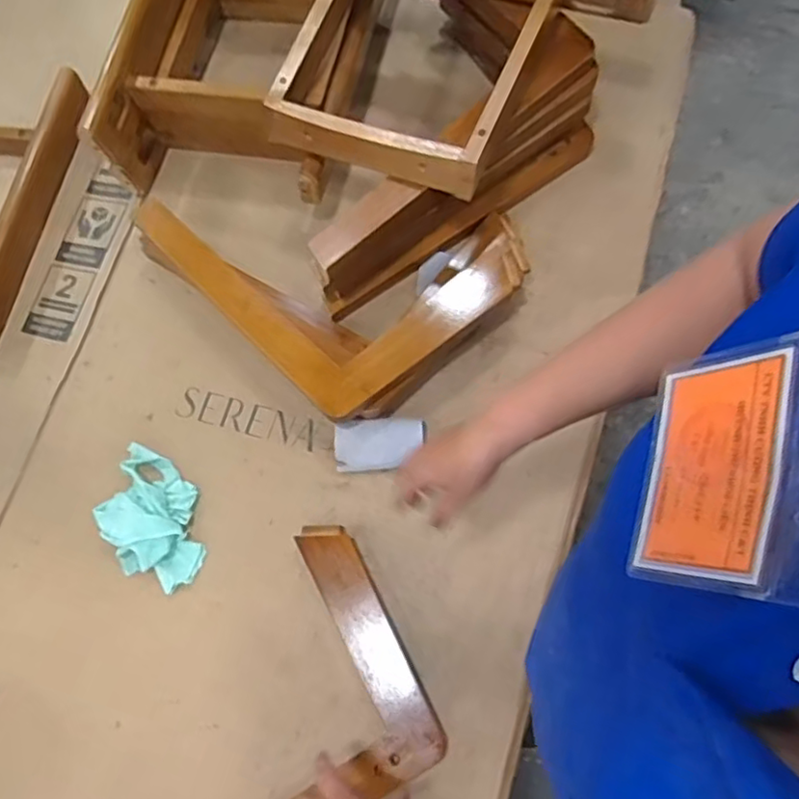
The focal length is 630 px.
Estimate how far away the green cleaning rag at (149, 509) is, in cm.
84.7
